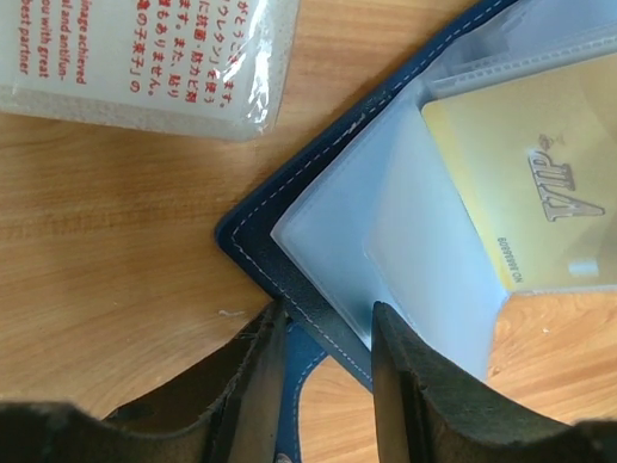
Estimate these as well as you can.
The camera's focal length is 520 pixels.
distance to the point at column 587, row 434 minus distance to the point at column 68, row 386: -10.2 cm
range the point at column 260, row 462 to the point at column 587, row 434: 7.8 cm
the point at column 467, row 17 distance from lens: 13.3 cm
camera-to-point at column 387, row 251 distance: 14.5 cm
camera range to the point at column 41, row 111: 8.1 cm
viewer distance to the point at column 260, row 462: 9.8 cm
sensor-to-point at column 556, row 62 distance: 11.5 cm
